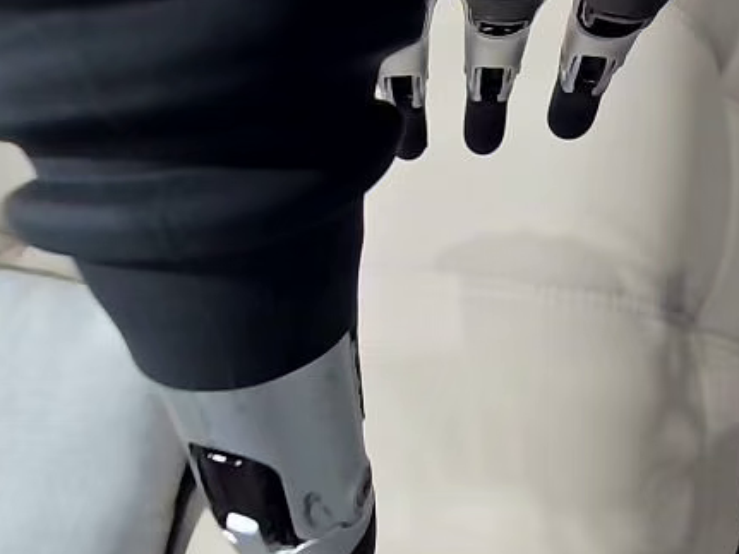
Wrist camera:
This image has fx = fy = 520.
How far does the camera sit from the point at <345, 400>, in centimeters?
It's about 7.6 cm away.
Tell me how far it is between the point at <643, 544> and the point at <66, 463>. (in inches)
Straight line: 17.2 in.
